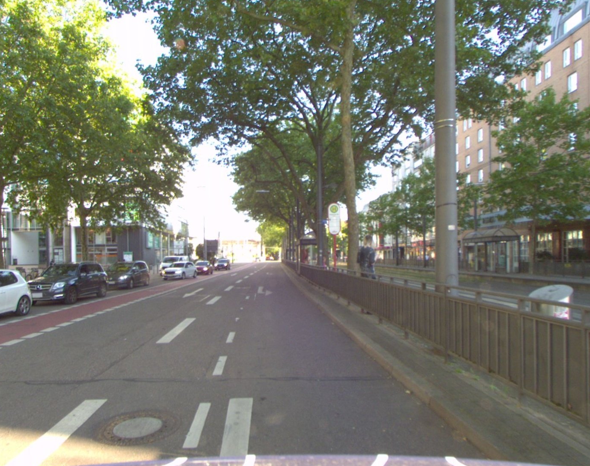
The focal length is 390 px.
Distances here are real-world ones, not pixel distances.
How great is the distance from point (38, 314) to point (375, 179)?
132ft

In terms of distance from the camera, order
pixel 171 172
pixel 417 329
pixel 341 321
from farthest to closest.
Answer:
pixel 171 172
pixel 341 321
pixel 417 329

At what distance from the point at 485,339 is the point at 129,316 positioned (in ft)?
32.8

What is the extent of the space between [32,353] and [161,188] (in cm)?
2665

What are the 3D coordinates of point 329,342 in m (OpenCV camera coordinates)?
(0.61, 2.10, 7.49)

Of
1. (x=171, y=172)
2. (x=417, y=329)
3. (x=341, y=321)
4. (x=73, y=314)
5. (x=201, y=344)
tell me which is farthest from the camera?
(x=171, y=172)

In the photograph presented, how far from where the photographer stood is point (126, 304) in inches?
559

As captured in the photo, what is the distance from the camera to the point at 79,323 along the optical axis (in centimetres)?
997

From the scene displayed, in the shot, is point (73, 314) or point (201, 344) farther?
point (73, 314)

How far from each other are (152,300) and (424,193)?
29991 millimetres

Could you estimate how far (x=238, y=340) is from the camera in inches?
304

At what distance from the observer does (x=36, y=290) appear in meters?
12.9

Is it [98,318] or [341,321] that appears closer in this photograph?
[341,321]

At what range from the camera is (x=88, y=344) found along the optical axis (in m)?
7.41

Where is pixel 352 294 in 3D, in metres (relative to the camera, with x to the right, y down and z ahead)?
(1.38, 1.58, 10.05)

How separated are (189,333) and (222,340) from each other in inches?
46.5

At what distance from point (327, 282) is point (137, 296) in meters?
9.64

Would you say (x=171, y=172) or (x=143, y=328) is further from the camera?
(x=171, y=172)

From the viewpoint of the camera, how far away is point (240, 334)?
8.29m

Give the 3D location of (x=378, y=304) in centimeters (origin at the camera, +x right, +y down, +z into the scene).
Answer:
(158, 144, 790)

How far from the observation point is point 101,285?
647 inches

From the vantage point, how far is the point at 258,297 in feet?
53.1

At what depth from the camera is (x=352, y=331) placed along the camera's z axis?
25.9 feet
